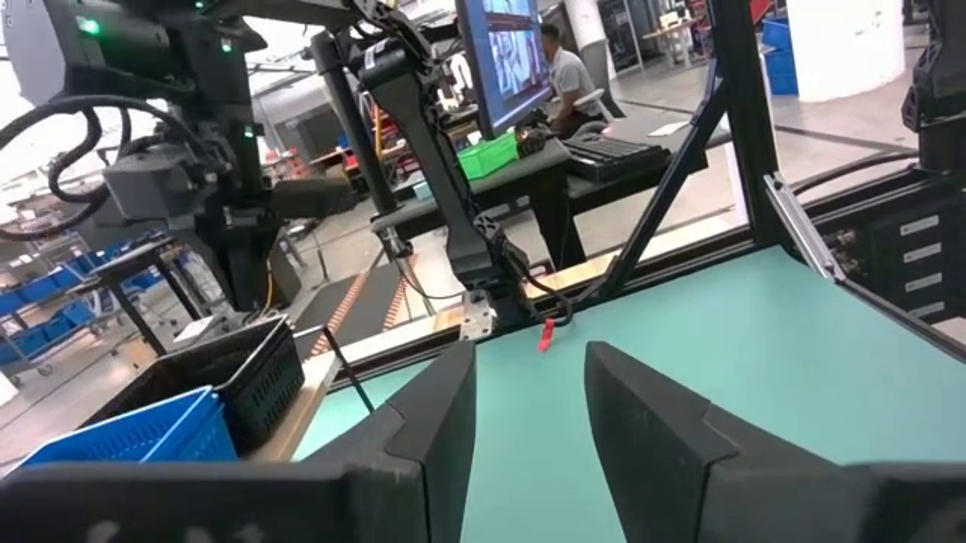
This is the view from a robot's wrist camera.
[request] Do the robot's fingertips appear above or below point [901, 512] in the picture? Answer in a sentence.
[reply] The robot's fingertips appear above point [901, 512] in the picture.
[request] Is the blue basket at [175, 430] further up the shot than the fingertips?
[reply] No.
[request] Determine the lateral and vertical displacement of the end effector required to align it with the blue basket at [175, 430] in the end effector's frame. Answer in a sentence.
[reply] The in-plane displacement from the gripper axis to the blue basket at [175, 430] amounts to 0.209 metres left and 0.143 metres down.
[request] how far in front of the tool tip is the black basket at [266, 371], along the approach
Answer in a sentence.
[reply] The remaining forward travel before the fingers are even with the black basket at [266, 371] is 0.259 metres.
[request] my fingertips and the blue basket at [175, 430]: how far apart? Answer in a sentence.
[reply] The straight-line distance between the gripper tips and the blue basket at [175, 430] is 0.298 metres.
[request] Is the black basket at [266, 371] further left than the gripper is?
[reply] Yes
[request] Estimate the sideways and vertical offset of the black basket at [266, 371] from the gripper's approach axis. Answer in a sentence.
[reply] The sideways and vertical offset from the gripper's axis to the black basket at [266, 371] is 0.196 metres left and 0.160 metres down.
